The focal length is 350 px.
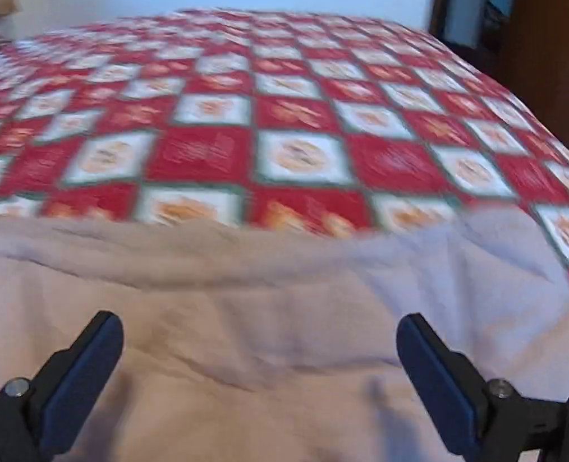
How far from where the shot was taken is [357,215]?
27.7cm

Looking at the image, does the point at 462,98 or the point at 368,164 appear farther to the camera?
the point at 462,98

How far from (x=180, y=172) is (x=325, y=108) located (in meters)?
0.21

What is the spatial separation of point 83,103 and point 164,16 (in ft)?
2.46

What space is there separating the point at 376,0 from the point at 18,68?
1.89 meters

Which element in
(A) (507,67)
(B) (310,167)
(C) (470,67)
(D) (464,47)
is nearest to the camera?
(B) (310,167)

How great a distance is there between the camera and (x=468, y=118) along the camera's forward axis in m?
0.44

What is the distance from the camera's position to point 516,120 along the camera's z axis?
1.529 feet

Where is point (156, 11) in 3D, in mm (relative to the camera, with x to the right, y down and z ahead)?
(-717, -1266, 1578)

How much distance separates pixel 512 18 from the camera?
1.76 m

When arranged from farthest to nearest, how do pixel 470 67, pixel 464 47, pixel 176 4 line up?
pixel 464 47, pixel 176 4, pixel 470 67

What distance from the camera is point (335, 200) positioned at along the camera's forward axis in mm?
288

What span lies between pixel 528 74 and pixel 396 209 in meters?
2.45

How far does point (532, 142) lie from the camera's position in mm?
412

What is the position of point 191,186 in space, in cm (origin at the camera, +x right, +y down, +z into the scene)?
(-8.0, -3.8, 28.5)

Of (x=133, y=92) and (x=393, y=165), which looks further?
(x=133, y=92)

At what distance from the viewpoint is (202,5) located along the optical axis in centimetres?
160.6

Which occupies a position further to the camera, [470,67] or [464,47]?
[464,47]

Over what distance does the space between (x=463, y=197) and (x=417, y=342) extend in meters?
0.25

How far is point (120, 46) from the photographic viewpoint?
2.082ft

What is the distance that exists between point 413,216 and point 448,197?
0.05 meters

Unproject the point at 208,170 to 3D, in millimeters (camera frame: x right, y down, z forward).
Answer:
(-69, -55, 302)

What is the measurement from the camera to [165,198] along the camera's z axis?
272mm
